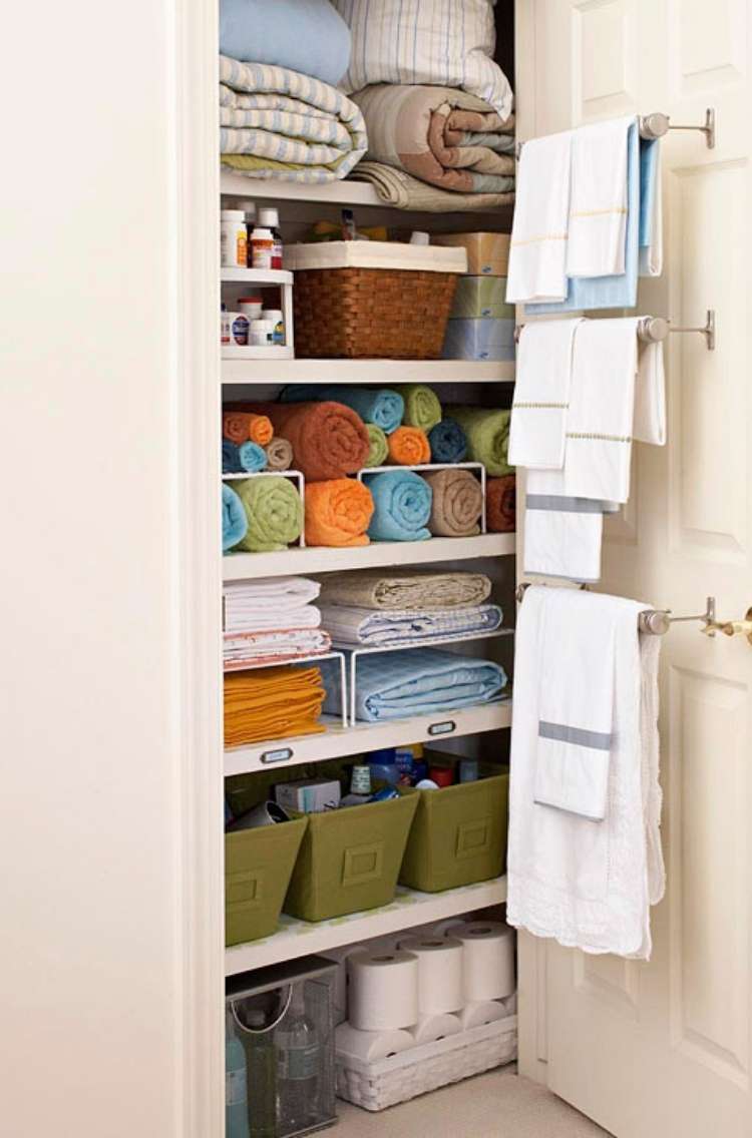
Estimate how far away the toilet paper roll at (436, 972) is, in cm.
282.2
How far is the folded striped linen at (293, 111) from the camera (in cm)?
243.4
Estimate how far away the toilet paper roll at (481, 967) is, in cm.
288.1
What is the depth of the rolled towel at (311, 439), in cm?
258.0
